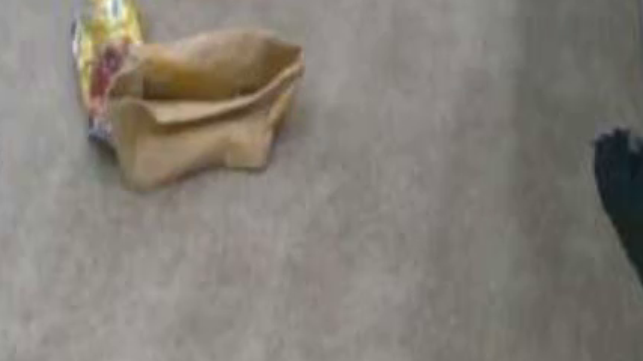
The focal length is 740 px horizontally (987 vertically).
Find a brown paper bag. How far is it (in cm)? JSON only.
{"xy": [201, 101], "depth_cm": 66.9}
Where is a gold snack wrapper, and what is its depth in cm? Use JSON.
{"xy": [110, 26], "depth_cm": 78.3}
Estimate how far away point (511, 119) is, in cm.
68.5
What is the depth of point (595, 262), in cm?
57.3
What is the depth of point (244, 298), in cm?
57.3
